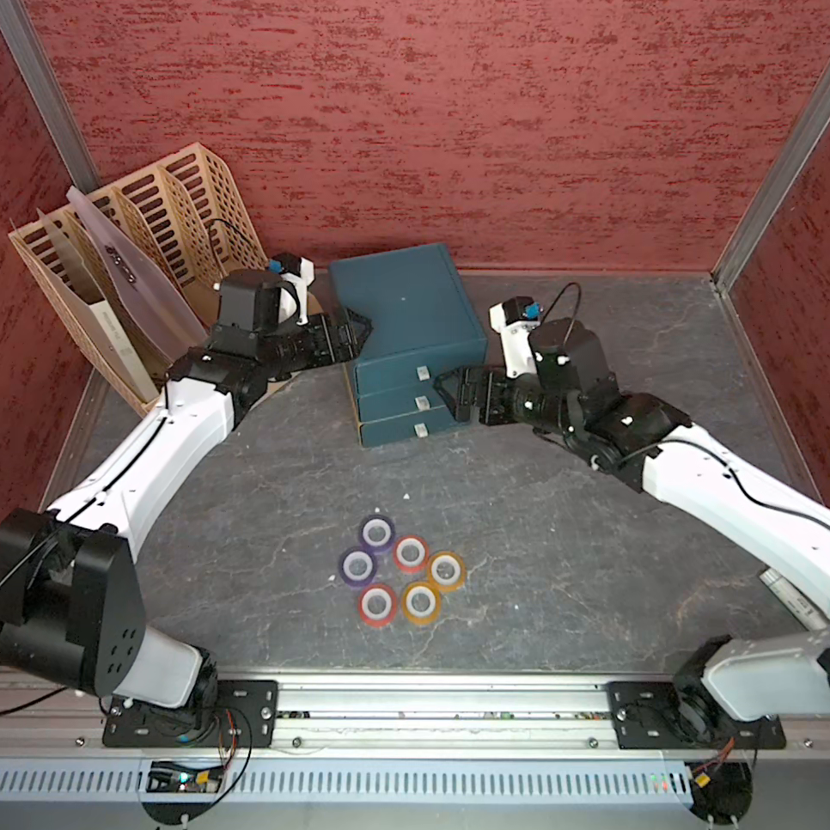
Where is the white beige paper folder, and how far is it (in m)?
(90, 292), 0.794 m
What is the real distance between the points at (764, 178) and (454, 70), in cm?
59.1
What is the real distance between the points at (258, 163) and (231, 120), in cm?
8.8
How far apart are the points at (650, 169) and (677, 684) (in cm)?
79.5
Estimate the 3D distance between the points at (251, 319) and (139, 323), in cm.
27.6
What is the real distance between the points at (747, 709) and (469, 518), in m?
0.401
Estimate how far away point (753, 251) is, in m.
1.188
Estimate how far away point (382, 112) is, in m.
1.001
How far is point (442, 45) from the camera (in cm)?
91.2
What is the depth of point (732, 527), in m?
0.510
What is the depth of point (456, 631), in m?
0.819
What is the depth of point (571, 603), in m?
0.846
